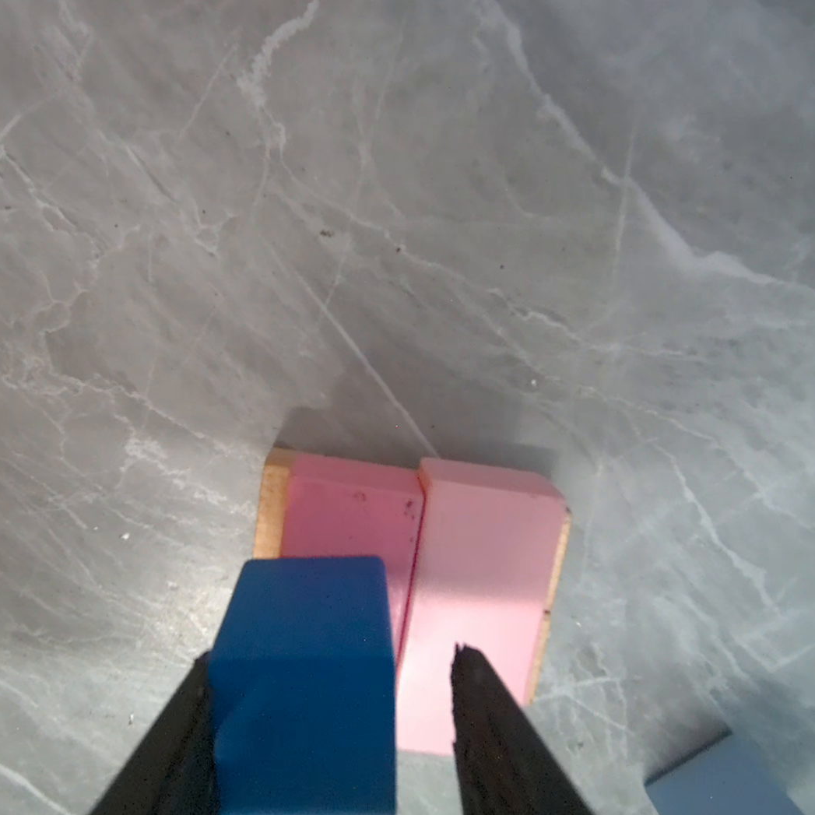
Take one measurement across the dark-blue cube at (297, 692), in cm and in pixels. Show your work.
Actual span ≈ 2.9 cm
Opposite edges: (210, 694), (395, 690)
Span in pixels = √((395 − 210)² + (694 − 690)²) = 185 px
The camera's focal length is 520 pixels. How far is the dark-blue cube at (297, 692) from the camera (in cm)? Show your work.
Depth = focal length × actual span ÷ span in pixels = 520 × 2.9 ÷ 185 = 8.2 cm
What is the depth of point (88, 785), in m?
0.156
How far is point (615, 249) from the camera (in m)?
0.130
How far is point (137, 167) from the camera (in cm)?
12.8
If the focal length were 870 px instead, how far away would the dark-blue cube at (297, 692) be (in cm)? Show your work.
Depth = focal length × actual span ÷ span in pixels = 870 × 2.9 ÷ 185 = 13.6 cm
